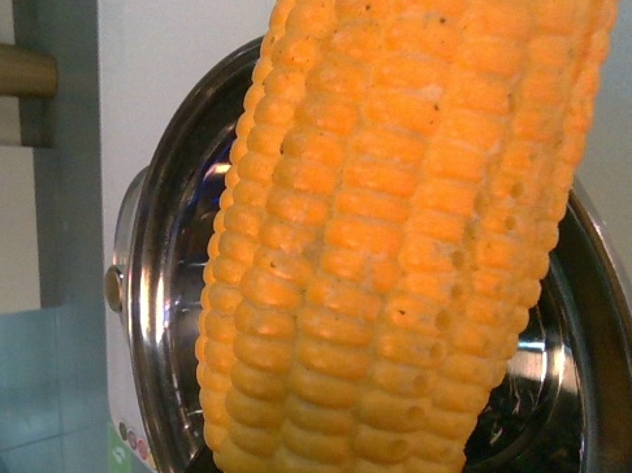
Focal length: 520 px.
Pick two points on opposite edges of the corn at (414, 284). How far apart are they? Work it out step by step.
Actual size ≈ 4.4 cm
Edges: (212, 236), (529, 312)
Size in the image = √((529 − 212)² + (312 − 236)²) = 326 px
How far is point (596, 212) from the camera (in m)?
0.103
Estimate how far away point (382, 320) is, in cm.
6.2
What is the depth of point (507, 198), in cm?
6.2
